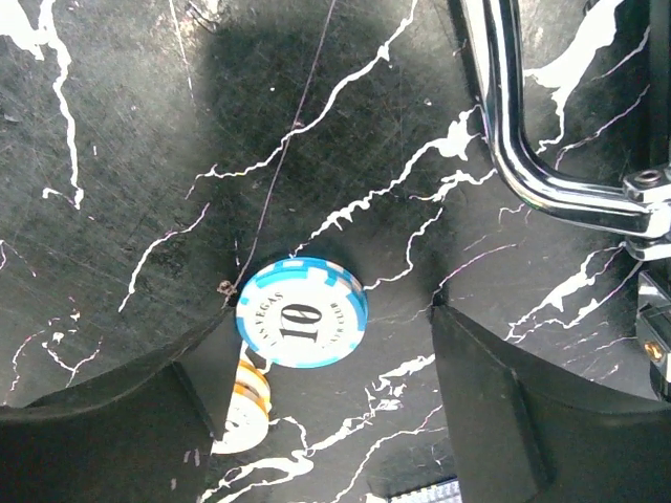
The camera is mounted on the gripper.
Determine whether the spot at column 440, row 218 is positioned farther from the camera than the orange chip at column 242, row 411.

no

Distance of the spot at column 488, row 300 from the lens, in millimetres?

148 mm

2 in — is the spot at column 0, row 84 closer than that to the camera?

no

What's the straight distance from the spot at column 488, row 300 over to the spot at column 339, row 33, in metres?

0.093 m

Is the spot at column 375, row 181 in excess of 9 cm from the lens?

yes

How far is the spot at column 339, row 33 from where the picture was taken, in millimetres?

104 mm

